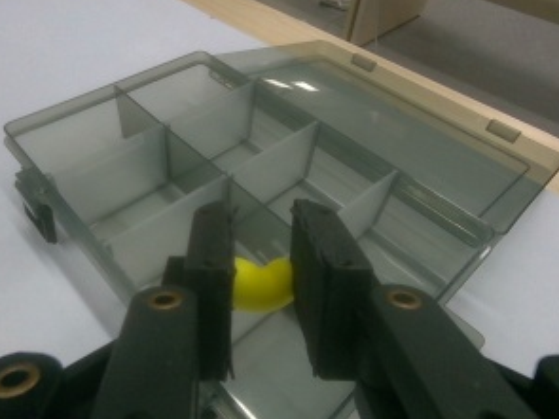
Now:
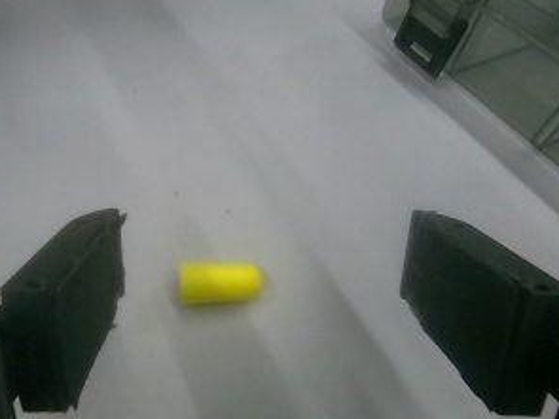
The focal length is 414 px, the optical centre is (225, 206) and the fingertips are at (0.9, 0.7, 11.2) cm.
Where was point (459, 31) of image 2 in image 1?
[43, 214]
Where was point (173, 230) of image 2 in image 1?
out of view
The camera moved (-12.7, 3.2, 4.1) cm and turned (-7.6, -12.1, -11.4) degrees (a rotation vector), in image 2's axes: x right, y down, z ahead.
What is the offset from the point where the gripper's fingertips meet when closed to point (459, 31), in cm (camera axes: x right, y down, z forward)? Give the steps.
Same point in image 1: (43, 214)
Lens distortion: small
Corrected for the turn = (43, 214) rotated by (7.6, 12.1, 11.4) degrees = (145, 134)
Parallax in x = 145 - 459 = -314 px
Pixels from centre = 145 - 225 = -80 px
Depth = (focal length · move right - pixels from centre · move ahead) / parallax = (414 · (-12.7) - (-80) · 4.1) / (-314) = (-5257.8 - (-328)) / (-314) = -4929.8 / (-314) = 15.7 cm
Right of the camera = (x - centre x) · depth / focal length = (459 - 225) · 15.7 / 414 = 8.9 cm
Down from the camera = (y - centre y) · depth / focal length = (31 - 206) · 15.7 / 414 = -6.6 cm
Offset = (right, down, depth) - fingertips = (8.9, -6.6, 15.7) - (0.9, 0.7, 11.2) = (8.0, -7.3, 4.5) cm
Would closing now pinch that exact spot? no
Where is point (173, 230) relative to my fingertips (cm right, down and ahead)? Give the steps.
Same point in image 1: out of view, so can't triangulate
Estimated depth ≈ 14.1 cm
Right of the camera = (x - centre x) · depth / focal length = (173 - 225) · 14.1 / 414 = -1.8 cm
Down from the camera = (y - centre y) · depth / focal length = (230 - 206) · 14.1 / 414 = 0.8 cm
Offset = (right, down, depth) - fingertips = (-1.8, 0.8, 14.1) - (0.9, 0.7, 11.2) = (-2.7, 0.1, 2.9) cm
Would closing now pinch that exact spot? no
